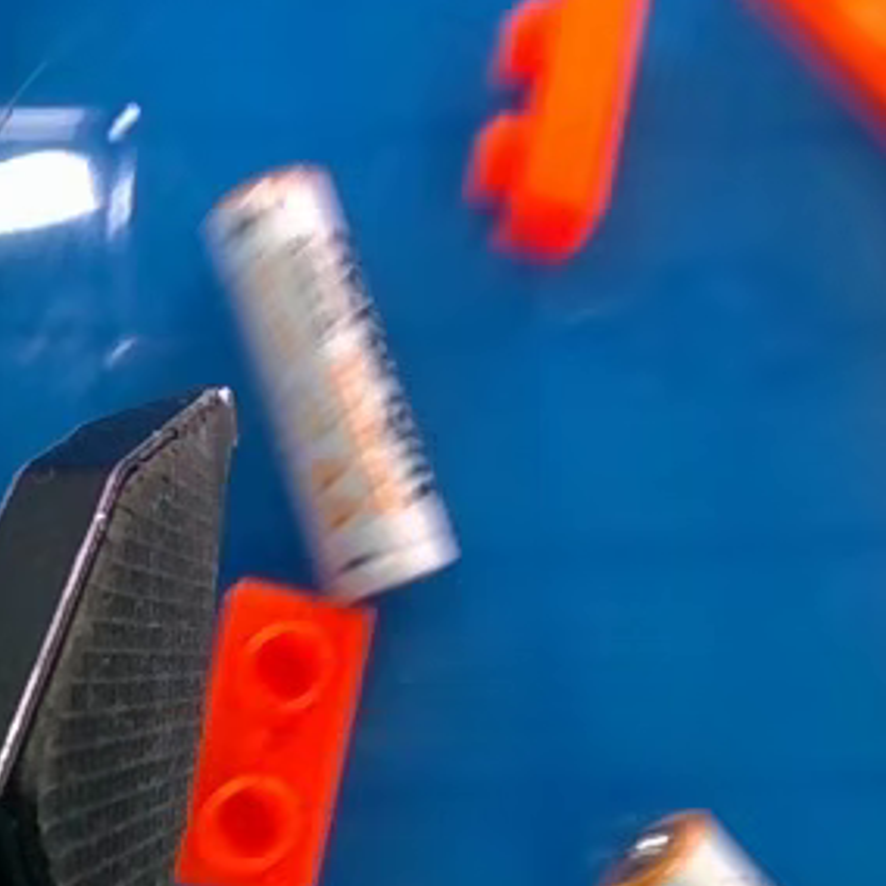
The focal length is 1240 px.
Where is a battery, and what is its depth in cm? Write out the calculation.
Pixel: (354, 453)
Edges: (260, 179), (395, 585)
Size in pixels = √((395 - 260)² + (585 - 179)²) = 428 px
Physical size ≈ 4.5 cm
Depth = focal length · physical size / size in pixels = 1240 · 4.5 / 428 = 13.0 cm
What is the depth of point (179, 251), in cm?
14.5
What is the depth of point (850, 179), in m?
0.15
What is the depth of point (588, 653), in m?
0.14
